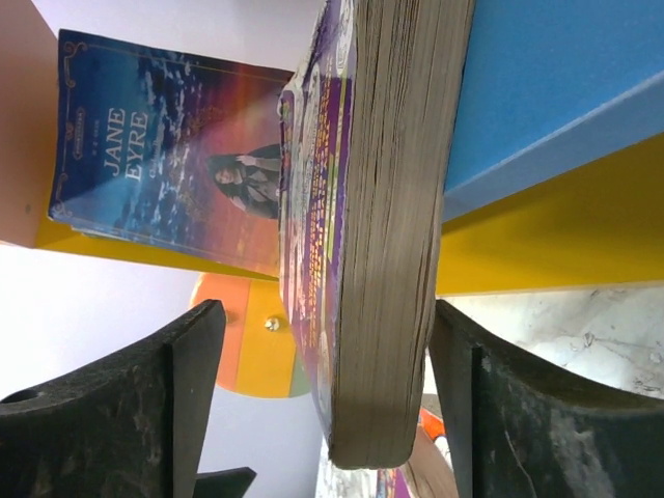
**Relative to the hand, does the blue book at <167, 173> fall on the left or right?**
Left.

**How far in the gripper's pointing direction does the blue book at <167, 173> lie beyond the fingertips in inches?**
Approx. 7.2 inches.

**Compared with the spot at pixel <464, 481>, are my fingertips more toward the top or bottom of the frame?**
Top.

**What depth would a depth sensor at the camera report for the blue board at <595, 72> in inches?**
Approx. 2.5 inches.

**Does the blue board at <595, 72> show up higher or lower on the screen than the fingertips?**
Higher.

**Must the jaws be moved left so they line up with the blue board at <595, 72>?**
No.

